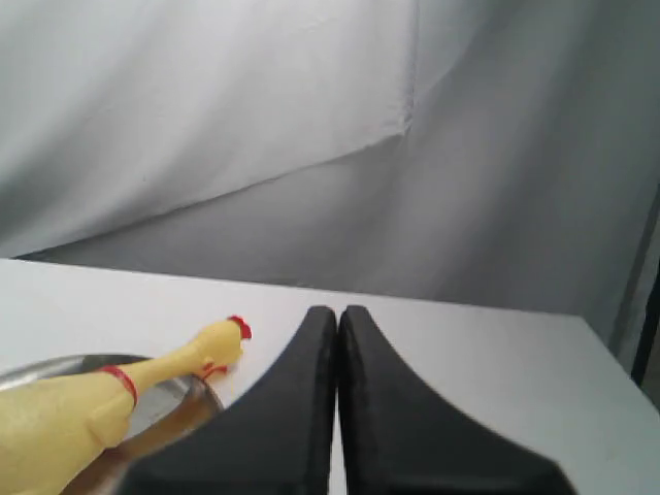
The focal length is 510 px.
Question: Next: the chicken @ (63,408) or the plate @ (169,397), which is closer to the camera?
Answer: chicken

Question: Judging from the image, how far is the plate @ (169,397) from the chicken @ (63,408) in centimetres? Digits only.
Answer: 13.9

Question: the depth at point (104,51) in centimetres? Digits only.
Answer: 90.0

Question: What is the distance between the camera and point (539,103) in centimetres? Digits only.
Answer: 91.9

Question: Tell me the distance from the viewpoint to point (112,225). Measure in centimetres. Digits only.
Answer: 102.7

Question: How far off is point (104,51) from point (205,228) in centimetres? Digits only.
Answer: 36.7

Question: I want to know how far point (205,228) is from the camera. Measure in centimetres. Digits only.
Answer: 103.1

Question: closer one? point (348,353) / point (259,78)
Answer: point (348,353)

